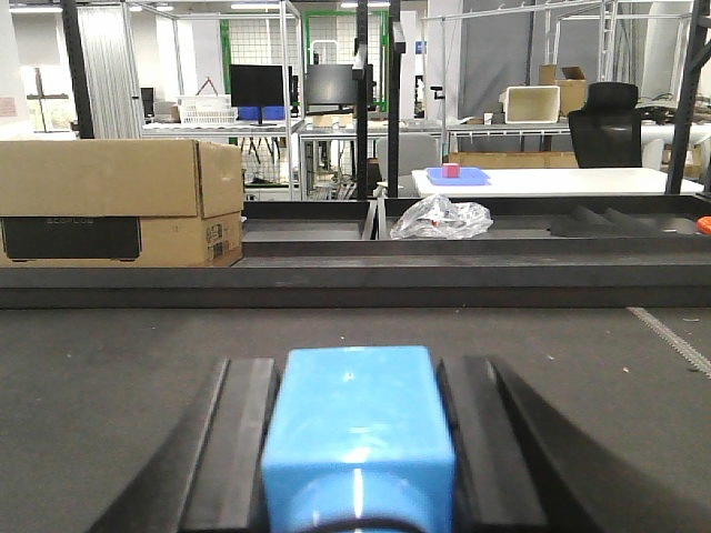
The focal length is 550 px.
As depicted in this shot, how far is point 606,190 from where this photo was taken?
6.487 feet

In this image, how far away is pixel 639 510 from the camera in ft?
0.220

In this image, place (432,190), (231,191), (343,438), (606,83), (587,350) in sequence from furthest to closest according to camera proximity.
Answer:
(606,83), (432,190), (231,191), (587,350), (343,438)

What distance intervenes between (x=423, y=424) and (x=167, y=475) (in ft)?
0.126

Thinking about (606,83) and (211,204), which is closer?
(211,204)

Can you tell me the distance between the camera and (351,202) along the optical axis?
1.790 meters

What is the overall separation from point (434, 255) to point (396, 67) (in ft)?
2.689

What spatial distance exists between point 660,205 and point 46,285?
1770 millimetres

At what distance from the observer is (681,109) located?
5.869 feet

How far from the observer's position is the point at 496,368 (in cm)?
10.4

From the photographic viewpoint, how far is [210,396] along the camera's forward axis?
0.316ft

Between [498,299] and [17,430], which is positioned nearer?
[17,430]

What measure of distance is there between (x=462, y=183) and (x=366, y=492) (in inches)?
83.03

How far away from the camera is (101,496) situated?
20.98 inches

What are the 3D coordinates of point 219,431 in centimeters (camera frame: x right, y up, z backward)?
(-2.1, -2.9, -8.8)

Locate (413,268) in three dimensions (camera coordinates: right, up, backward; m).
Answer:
(0.098, -0.034, -0.905)

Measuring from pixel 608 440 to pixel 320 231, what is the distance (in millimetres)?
1174

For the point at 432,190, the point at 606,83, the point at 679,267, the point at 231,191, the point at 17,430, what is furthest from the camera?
the point at 606,83

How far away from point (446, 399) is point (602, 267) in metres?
0.892

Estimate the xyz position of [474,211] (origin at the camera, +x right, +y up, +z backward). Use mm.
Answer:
(354, 106, -1619)

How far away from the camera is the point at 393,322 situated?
885mm

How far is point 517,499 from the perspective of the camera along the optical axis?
0.074 m

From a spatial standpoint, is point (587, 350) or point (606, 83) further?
point (606, 83)
